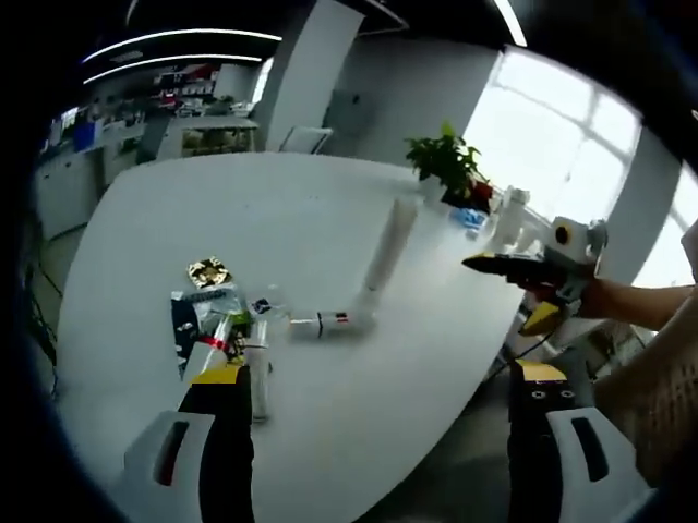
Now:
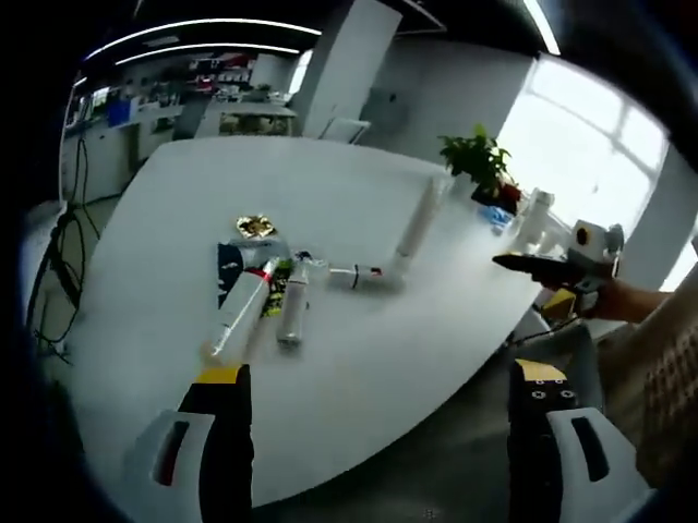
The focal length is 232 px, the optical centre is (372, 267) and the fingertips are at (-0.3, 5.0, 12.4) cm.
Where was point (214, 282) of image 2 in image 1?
[172, 347]
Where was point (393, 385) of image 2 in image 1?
[374, 442]
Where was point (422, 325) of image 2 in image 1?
[400, 368]
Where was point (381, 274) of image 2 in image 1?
[347, 319]
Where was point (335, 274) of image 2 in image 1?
[297, 325]
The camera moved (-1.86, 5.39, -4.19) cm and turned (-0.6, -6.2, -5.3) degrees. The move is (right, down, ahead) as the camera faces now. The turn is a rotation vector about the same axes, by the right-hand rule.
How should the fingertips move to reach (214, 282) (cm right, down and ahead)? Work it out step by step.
In image 1: (172, 347)
Lens distortion: too large to triangulate
Depth by eye ≈ 25.7 cm
Right of the camera ≈ -21.3 cm
Down from the camera ≈ 2.0 cm
Offset = (right, down, depth) - fingertips = (-21.3, 2.0, 25.7) - (-0.3, 5.0, 12.4) = (-21.0, -3.0, 13.3) cm
If I closed now, would that point be between the fingertips? no
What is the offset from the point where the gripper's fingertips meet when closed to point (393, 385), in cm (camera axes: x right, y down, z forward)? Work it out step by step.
In image 1: (374, 442)
Lens distortion: too large to triangulate
Depth by eye ≈ 24.4 cm
Right of the camera ≈ 2.4 cm
Down from the camera ≈ 13.7 cm
Offset = (right, down, depth) - fingertips = (2.4, 13.7, 24.4) - (-0.3, 5.0, 12.4) = (2.7, 8.7, 12.0) cm
If I closed now, would that point be between the fingertips? no
